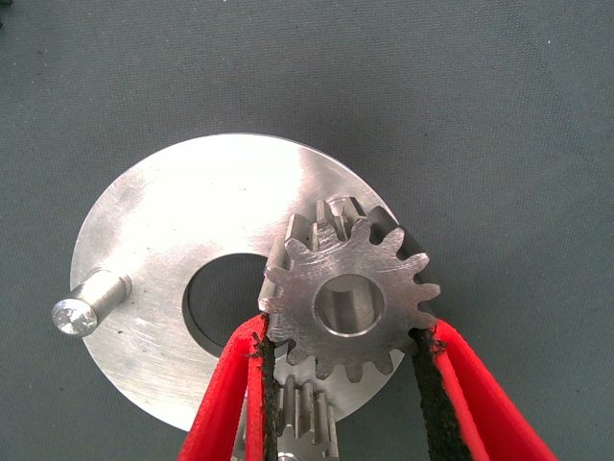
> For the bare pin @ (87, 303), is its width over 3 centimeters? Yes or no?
no
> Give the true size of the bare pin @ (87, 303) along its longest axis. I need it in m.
0.026
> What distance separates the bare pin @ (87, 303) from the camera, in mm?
118
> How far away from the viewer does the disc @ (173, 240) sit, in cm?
13.6
